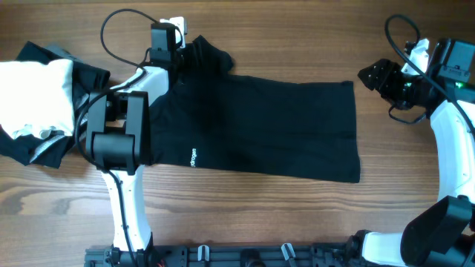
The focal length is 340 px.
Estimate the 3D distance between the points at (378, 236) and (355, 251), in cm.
8.7
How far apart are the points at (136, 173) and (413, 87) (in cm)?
53.8
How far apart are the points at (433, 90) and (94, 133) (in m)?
0.558
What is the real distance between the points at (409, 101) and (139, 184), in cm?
54.5
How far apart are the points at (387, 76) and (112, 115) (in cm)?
53.6
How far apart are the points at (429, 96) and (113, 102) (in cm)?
52.9
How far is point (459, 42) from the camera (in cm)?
57.1
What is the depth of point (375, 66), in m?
0.721
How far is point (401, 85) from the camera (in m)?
0.670
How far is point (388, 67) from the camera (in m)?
0.687
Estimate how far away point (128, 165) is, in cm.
56.9
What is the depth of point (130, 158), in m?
0.562
